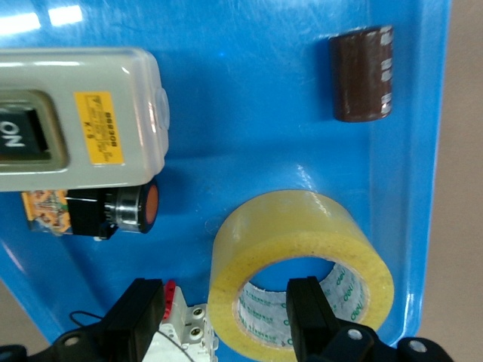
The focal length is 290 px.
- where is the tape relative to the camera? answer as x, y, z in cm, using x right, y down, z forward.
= 0.9, 3.5, 15.7
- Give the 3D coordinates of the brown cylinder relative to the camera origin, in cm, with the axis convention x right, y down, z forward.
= 5.7, -5.3, 14.0
